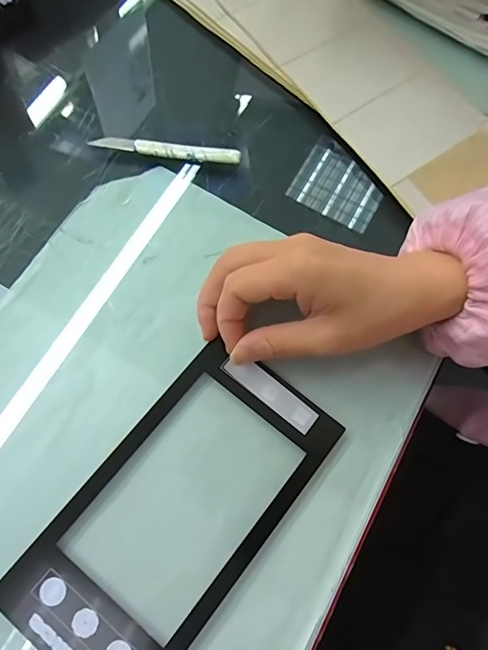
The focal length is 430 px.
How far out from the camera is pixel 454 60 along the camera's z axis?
39.4 centimetres

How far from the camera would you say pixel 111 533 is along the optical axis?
0.24 m

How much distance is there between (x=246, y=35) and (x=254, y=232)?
17.5cm

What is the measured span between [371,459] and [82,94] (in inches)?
56.88

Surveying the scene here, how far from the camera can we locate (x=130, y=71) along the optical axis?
3.769 feet

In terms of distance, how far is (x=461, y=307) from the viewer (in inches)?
9.97

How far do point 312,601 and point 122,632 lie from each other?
105 millimetres

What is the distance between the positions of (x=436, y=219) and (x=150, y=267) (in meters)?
0.18

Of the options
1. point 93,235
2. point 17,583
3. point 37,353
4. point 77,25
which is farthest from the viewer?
point 77,25

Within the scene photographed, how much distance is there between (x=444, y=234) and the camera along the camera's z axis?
26.1 cm

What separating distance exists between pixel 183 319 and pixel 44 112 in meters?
1.38

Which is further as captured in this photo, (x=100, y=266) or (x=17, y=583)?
(x=100, y=266)

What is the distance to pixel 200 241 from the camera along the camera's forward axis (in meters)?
0.31

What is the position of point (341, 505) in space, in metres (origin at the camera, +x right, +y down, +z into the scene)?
(0.058, 0.109, 0.257)

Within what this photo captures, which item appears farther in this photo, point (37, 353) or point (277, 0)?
point (277, 0)

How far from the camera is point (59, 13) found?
47.2cm

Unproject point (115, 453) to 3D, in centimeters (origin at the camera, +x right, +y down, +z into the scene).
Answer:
(-8.0, 8.0, 25.8)

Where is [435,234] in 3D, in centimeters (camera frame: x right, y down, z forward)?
(11.3, -5.3, 27.2)

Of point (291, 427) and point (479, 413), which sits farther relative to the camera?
point (479, 413)

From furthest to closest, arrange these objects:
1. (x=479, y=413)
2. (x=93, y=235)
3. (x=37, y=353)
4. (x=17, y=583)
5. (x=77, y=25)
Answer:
(x=77, y=25), (x=479, y=413), (x=93, y=235), (x=37, y=353), (x=17, y=583)

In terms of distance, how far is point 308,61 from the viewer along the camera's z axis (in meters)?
0.37

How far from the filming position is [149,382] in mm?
273

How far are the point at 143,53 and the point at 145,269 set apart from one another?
1.11 m
